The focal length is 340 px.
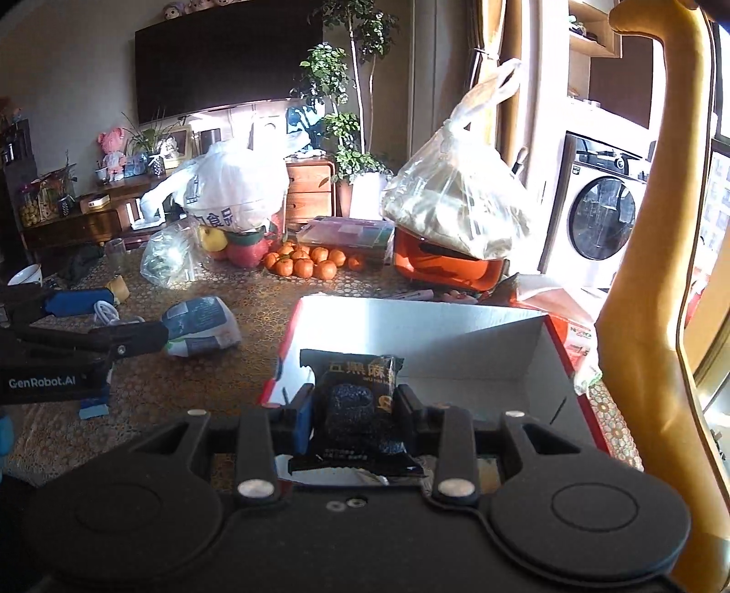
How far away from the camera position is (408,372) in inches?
15.81

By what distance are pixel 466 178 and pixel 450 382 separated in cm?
28.3

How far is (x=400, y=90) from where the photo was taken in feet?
4.945

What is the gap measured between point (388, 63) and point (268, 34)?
68.6 cm

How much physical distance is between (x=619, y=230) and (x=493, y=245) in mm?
1639

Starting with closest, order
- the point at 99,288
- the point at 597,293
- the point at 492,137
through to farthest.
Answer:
the point at 99,288, the point at 492,137, the point at 597,293

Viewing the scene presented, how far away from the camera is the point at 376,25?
120.5 cm

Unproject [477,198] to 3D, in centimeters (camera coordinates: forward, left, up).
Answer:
(45.0, -17.1, 16.2)

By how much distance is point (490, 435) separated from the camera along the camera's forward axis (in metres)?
0.084

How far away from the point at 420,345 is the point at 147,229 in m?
2.074

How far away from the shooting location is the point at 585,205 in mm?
1359

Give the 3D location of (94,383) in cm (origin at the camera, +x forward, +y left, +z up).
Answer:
(11.5, 11.7, -3.2)

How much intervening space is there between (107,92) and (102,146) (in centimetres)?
39.2

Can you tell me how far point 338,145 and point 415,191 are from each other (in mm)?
1390

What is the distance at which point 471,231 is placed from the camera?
45.7cm

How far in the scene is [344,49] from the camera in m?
1.379

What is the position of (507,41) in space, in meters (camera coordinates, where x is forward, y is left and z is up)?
(1.026, -0.654, 1.183)

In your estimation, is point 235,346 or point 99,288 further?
point 235,346

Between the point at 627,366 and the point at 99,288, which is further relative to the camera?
the point at 627,366

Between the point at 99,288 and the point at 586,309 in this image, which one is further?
the point at 586,309

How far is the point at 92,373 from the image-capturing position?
11.4 cm

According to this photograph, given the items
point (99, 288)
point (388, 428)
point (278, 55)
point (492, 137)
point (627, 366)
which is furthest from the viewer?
point (278, 55)

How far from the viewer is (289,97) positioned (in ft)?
5.225
